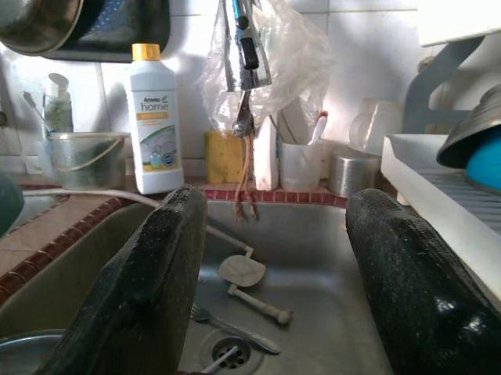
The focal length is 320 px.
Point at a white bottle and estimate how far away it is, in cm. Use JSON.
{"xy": [150, 82], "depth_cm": 46.7}
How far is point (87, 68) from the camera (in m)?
0.56
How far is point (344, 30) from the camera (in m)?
0.51
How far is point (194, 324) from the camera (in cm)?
46.0
